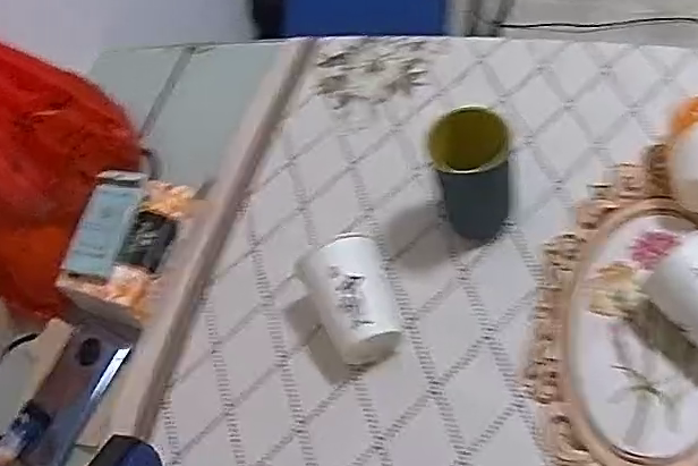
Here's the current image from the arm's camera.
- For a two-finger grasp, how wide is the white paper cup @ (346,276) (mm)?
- 61 mm
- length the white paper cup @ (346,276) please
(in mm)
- 97 mm
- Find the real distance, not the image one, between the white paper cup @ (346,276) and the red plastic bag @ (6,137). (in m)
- 0.359 m
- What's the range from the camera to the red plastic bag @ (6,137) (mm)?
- 557 mm
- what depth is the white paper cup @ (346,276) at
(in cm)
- 53.3 cm
